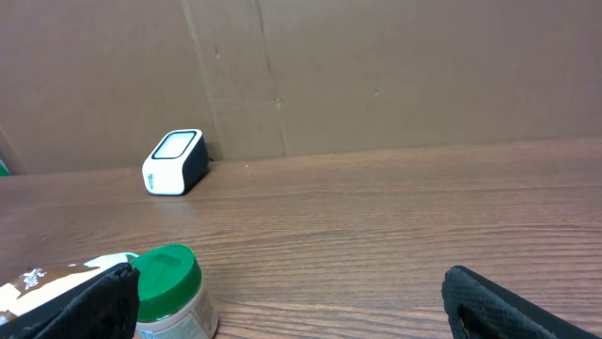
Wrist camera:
Along the tool's pointing axis, how far past the tip is the jar at (176, 311)? ~4.0 inches
Looking at the image, how far left or right of the fingertips is the jar at (176, 311)? left 3.9 inches
As seen by the hand camera, should the hand move up or down to line up on the jar at (176, 311)? down
